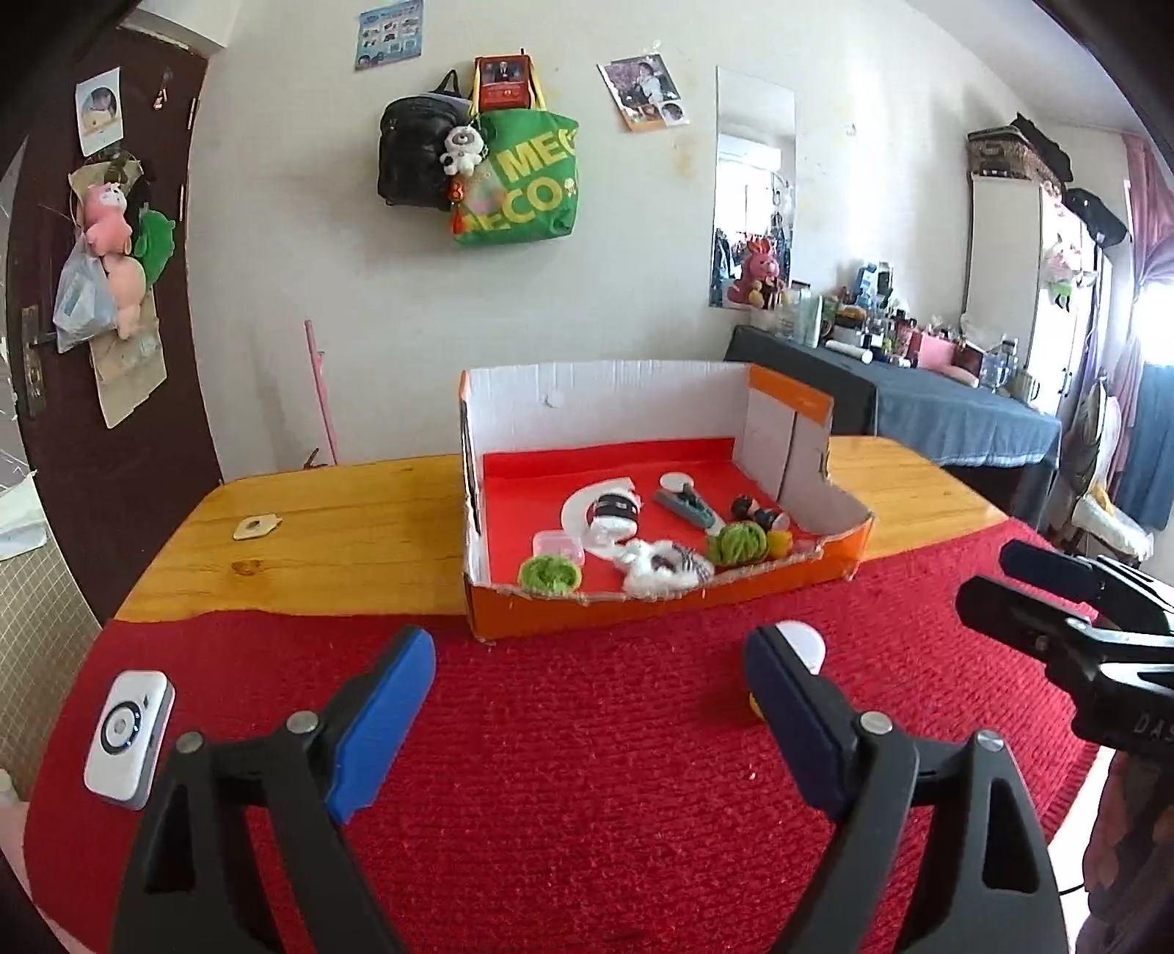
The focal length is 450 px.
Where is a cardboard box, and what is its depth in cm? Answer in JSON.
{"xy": [540, 428], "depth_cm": 40.7}
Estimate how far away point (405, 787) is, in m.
0.16
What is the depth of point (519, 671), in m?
0.23
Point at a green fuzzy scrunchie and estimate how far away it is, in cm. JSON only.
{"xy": [544, 574], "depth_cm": 25.3}
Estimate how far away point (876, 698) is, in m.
0.20
